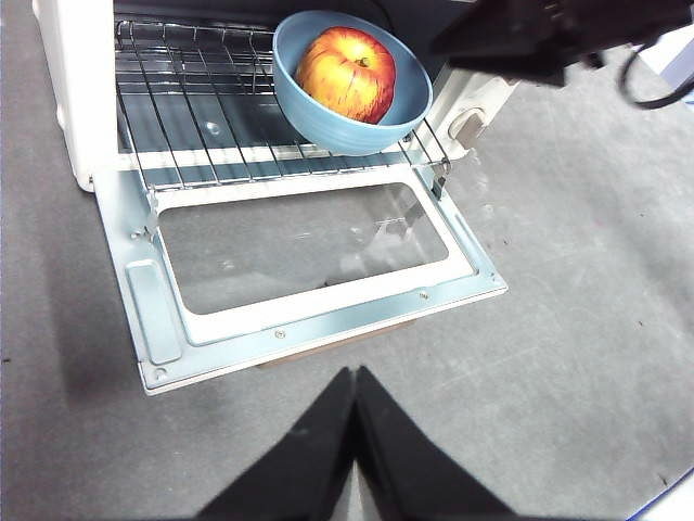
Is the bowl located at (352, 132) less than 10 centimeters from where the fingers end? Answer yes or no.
no

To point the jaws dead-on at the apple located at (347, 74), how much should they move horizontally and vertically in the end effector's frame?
left: 0.6 centimeters, up: 7.2 centimeters

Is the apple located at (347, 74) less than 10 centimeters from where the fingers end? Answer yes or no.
no

